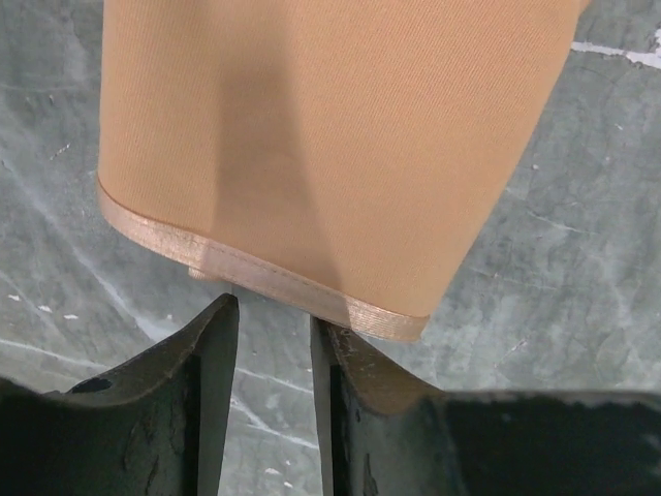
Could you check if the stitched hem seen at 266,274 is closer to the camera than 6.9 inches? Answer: yep
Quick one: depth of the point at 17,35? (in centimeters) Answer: 10.6 centimeters
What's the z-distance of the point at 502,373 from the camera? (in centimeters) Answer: 18.4 centimeters
